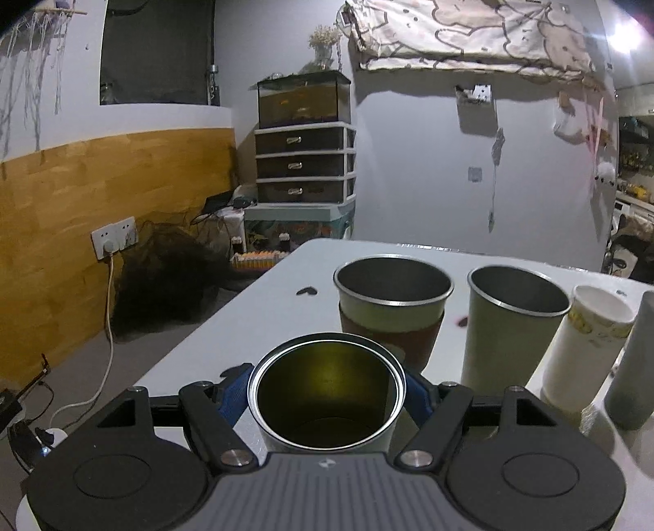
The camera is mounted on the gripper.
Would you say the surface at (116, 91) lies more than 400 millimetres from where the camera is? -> yes
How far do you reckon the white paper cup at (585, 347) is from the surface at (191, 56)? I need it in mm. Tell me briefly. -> Roughly 1522 millimetres in a straight line.
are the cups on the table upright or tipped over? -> upright
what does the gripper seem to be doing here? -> picking up or placing a cup
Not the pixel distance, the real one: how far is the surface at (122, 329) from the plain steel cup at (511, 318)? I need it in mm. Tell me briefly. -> Straight line: 866 millimetres.
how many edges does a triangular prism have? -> a triangular prism has nine edges.
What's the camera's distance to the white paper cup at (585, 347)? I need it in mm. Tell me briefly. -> About 166 millimetres.
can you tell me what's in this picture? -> a black gripper is around a shiny metal cup at a white table with several other cups on it, in a room with a stack of drawers and a wood-panelled wall.
